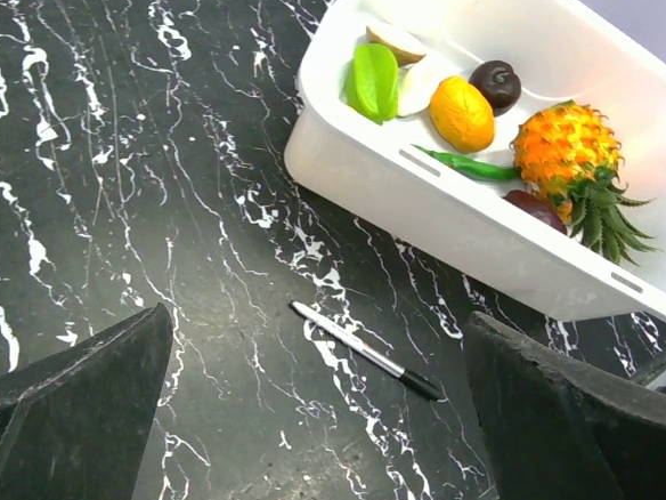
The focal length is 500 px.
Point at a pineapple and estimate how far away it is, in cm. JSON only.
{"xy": [566, 146], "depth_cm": 51.1}
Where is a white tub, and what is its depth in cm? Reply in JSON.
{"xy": [516, 21], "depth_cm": 54.8}
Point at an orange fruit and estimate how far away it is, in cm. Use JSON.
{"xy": [462, 114], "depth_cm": 53.9}
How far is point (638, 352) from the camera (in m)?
0.59
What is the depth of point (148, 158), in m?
0.44
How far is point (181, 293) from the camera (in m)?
0.41
